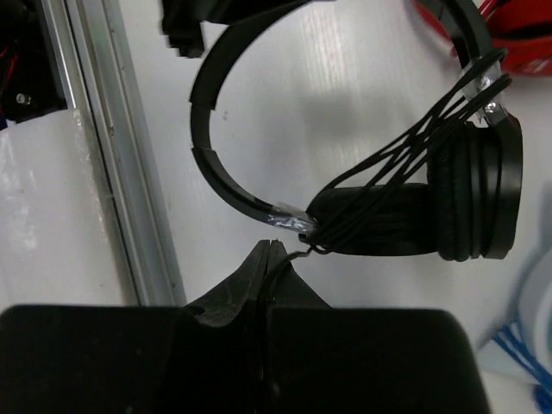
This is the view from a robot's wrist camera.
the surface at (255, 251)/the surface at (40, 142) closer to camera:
the surface at (255, 251)
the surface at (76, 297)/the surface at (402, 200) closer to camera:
the surface at (402, 200)
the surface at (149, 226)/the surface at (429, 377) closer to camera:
the surface at (429, 377)
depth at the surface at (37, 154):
0.35 m
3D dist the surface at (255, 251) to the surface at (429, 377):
0.10 m
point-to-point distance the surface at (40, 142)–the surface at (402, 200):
0.37 m
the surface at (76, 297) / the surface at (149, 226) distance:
0.11 m
